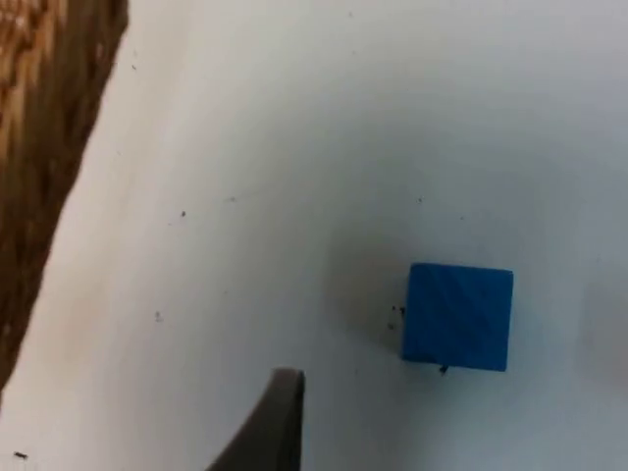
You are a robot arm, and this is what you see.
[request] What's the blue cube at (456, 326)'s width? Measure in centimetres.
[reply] roughly 4.7 centimeters
